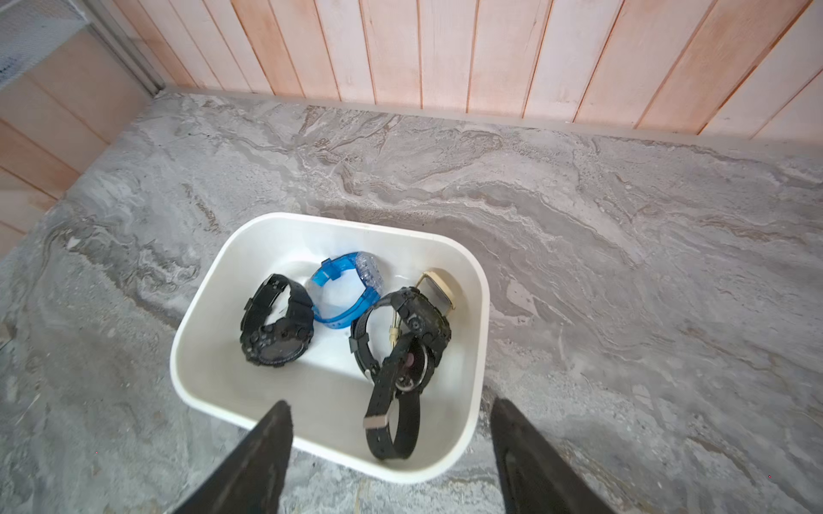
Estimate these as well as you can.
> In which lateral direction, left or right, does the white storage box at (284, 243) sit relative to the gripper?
left
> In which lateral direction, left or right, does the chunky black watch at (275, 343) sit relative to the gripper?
left
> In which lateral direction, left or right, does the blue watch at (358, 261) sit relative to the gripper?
left
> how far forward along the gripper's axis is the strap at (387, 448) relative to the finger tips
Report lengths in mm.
~50 millimetres
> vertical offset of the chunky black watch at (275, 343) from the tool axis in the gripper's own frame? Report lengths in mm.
84 millimetres down
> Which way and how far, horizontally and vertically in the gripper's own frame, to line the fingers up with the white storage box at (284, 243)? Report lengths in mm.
120 millimetres left, then 40 millimetres down
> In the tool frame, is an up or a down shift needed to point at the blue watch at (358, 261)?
down
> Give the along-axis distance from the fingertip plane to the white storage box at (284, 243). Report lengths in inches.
~8.5 inches
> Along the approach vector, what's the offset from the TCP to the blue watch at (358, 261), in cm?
~18.0 centimetres
